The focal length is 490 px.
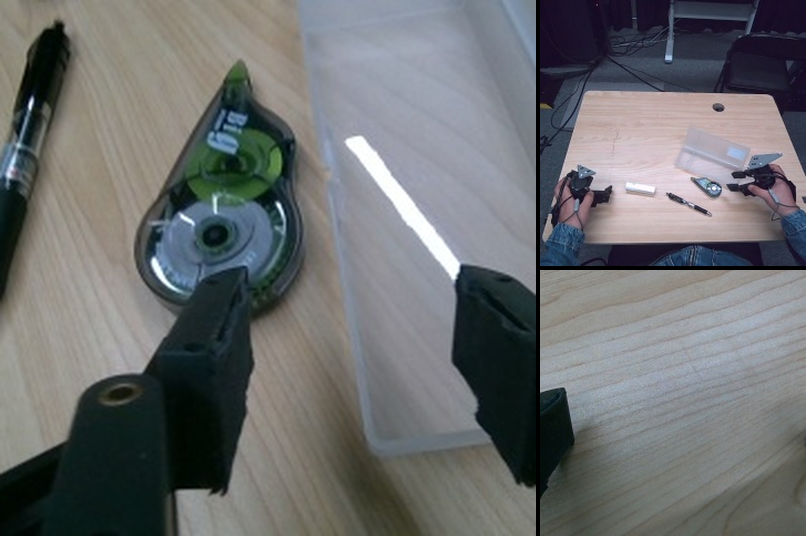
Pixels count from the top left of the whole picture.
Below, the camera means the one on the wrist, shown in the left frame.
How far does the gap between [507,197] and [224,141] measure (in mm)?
93

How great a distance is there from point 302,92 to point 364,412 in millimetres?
122

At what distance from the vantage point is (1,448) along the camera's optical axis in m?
0.139

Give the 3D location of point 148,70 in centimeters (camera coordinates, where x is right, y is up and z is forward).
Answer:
(-4.9, 8.2, 20.6)

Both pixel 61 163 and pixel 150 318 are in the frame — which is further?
pixel 61 163

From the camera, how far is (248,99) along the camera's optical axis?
0.171 metres

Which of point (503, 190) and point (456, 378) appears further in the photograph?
point (503, 190)

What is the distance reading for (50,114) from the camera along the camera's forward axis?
198mm

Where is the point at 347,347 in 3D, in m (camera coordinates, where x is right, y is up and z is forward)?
(0.022, -0.022, 0.134)

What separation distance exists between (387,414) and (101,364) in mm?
83

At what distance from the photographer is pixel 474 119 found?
0.164 metres

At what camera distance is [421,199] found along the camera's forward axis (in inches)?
6.00

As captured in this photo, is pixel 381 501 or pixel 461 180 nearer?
pixel 381 501

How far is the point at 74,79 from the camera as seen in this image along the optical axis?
0.691 feet

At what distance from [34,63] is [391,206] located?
0.512ft

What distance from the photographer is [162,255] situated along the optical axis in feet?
0.471

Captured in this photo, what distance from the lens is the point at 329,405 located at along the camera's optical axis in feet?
0.419
